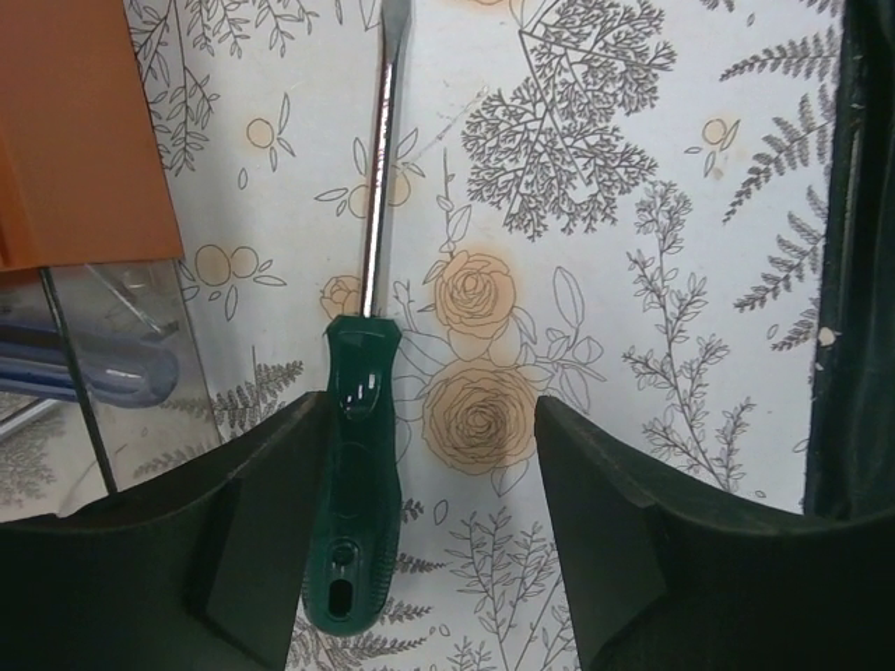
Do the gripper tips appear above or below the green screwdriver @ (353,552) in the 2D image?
above

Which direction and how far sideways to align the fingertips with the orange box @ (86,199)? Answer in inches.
left 3.0

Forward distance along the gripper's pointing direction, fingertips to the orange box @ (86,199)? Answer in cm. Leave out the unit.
1.9

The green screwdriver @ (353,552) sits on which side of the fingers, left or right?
left

